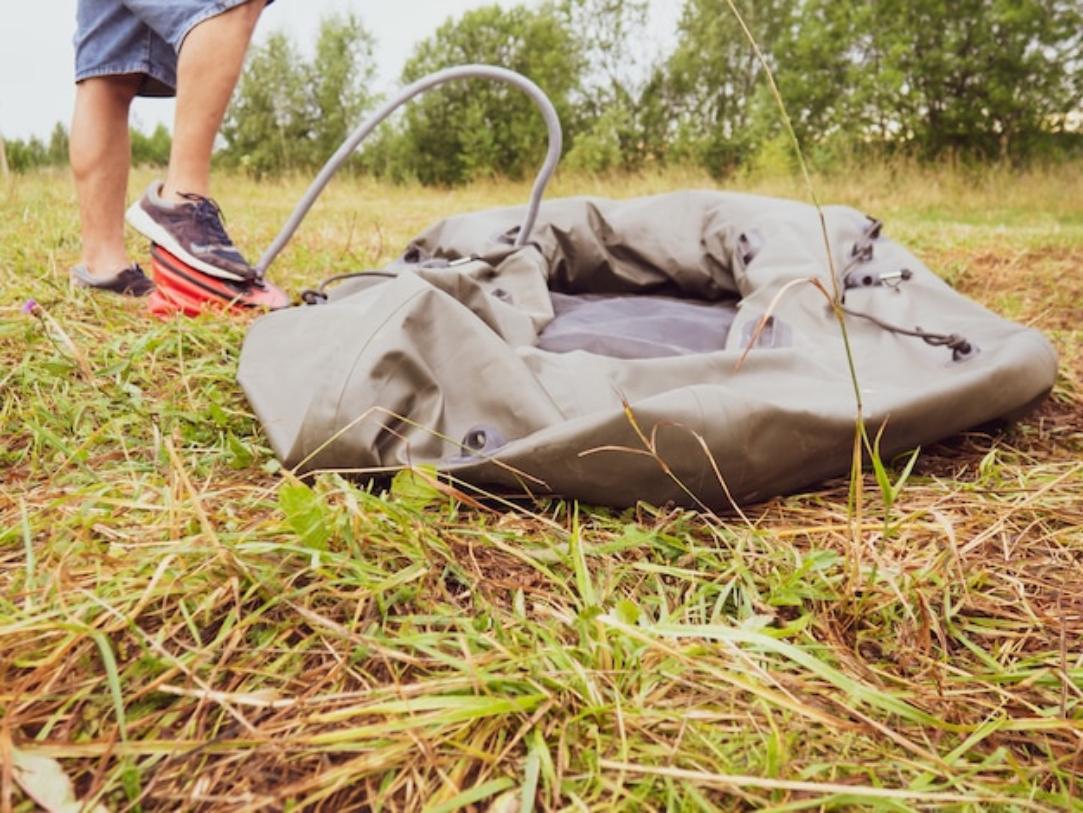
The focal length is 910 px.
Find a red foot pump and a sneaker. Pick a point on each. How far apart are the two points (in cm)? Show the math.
Red foot pump: pixel (205, 289), depth ≈ 185.9 cm
Sneaker: pixel (191, 234), depth ≈ 184.7 cm
Gap in the image plane ≈ 11.4 cm
Depth gap = 185.9 − 184.7 = 1.2 cm
Total distance = √(gap in the image plane² + depth gap²) = √(11.4² + 1.2²) = 11.5 cm
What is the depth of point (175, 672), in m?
0.909
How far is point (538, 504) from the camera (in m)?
1.229
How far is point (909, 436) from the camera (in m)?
1.327
